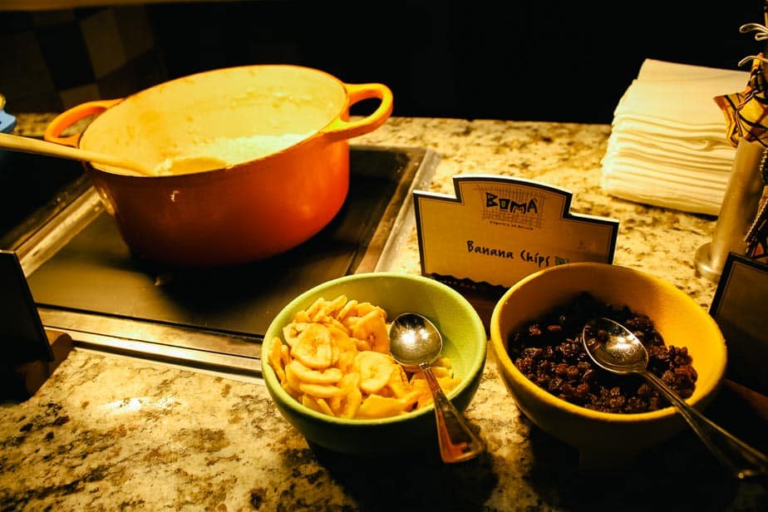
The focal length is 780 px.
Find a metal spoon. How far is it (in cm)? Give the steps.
Pixel: (421, 356)
Edge pixels: (401, 314), (466, 459)
Span in pixels = √((466 - 401)² + (459 - 314)²) = 159 px
Actual span ≈ 11.3 cm
Distance = focal length × actual span / span in pixels = 780 × 11.3 / 159 = 55.4 cm
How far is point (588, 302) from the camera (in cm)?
57.5
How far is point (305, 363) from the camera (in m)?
0.525
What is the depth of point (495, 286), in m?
0.640
